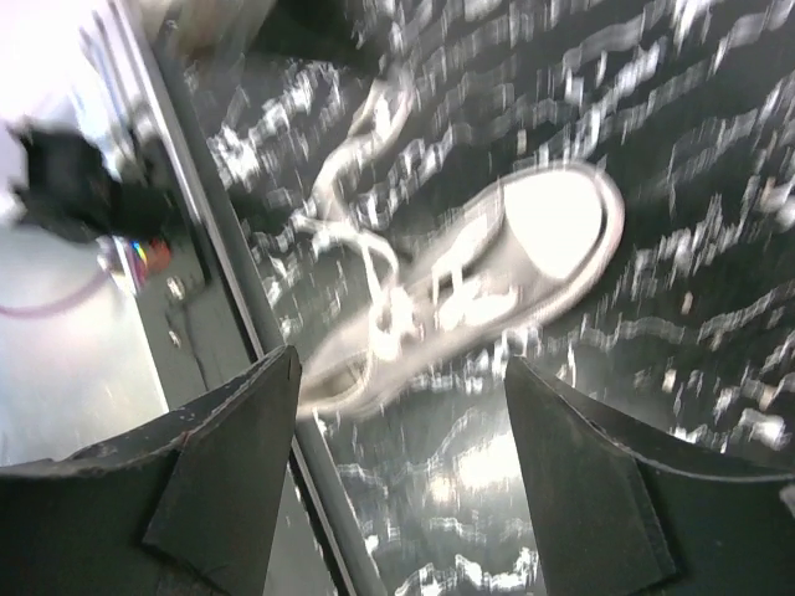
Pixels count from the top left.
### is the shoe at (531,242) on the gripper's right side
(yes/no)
Yes.

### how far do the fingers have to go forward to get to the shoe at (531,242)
Approx. 13.7 centimetres.

